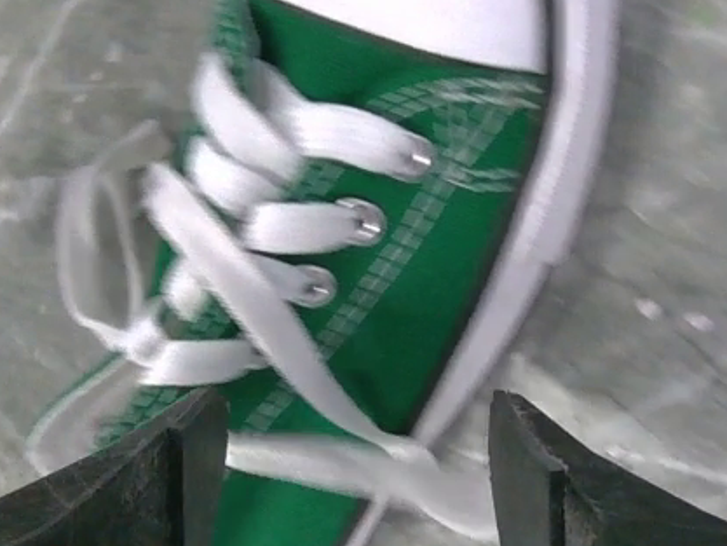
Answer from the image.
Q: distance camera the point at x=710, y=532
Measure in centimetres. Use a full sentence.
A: The point at x=710, y=532 has a depth from the camera of 7.2 cm.
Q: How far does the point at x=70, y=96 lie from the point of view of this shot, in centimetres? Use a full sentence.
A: Looking through the camera, the point at x=70, y=96 is about 25.1 cm away.
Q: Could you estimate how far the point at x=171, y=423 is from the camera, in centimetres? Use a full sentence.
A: The point at x=171, y=423 has a depth from the camera of 12.3 cm.
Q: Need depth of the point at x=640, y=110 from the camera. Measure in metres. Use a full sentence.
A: The distance from the camera to the point at x=640, y=110 is 0.161 m.
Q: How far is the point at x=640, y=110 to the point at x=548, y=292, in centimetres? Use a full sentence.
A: As the crow flies, the point at x=640, y=110 to the point at x=548, y=292 is 4.5 cm.
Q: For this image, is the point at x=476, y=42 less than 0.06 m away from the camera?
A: No
